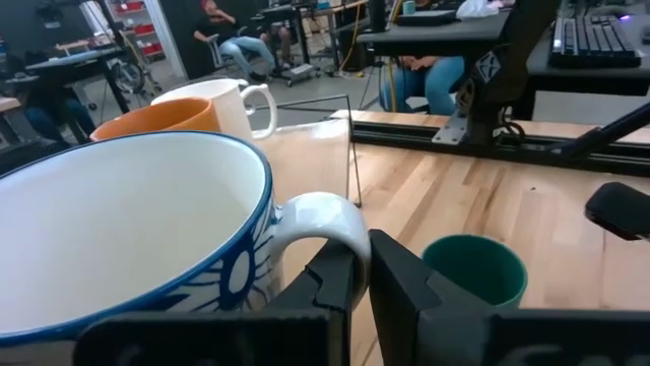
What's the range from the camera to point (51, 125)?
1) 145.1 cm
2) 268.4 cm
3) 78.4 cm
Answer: 2)
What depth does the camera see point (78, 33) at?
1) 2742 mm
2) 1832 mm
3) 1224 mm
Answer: 1)
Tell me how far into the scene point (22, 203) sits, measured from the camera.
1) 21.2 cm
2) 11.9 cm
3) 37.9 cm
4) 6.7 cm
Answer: 2)
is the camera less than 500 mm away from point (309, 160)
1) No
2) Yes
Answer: 2)
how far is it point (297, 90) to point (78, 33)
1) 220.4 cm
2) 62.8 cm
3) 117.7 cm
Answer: 1)
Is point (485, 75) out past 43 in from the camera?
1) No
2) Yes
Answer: 1)
